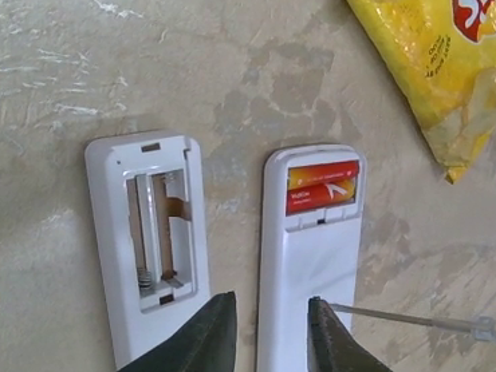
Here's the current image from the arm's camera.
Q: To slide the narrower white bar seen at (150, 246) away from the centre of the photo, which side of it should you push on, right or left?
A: right
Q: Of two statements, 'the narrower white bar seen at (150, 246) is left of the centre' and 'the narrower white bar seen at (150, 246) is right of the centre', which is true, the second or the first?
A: the first
